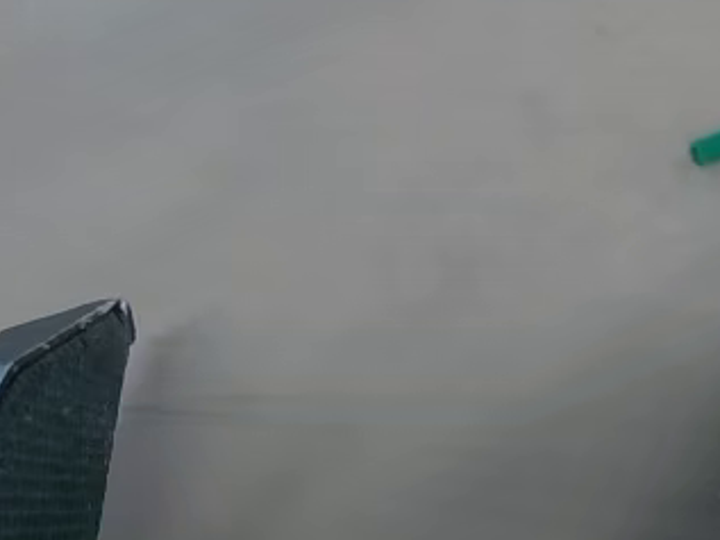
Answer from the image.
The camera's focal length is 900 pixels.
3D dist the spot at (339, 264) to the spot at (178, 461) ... 3.3 centimetres.
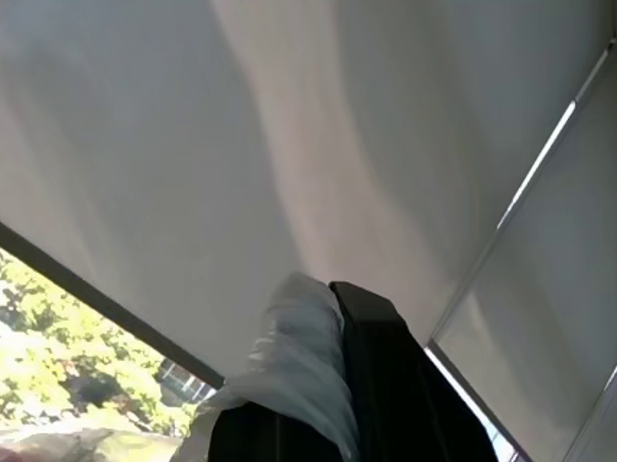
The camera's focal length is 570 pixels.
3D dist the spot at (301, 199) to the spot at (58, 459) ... 59.1 centimetres.
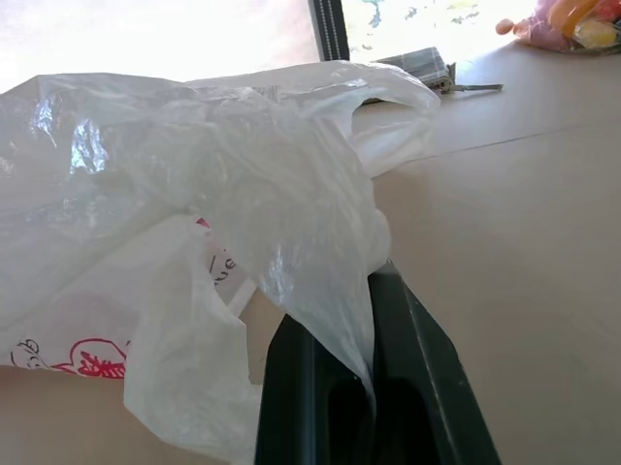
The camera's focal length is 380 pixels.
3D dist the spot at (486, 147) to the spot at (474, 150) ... 1.0 centimetres.
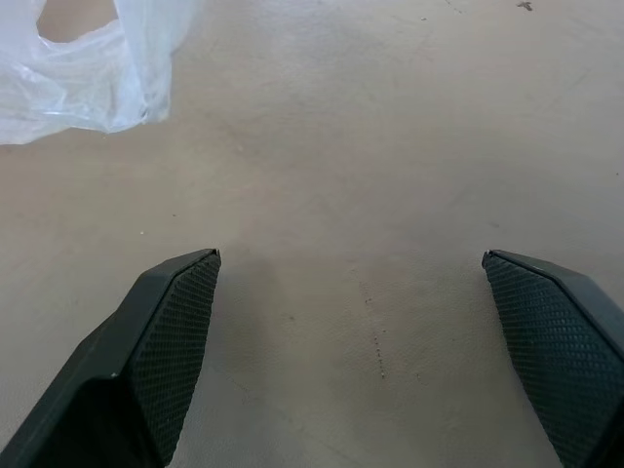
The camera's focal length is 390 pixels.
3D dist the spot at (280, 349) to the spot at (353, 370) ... 1.9 centimetres.
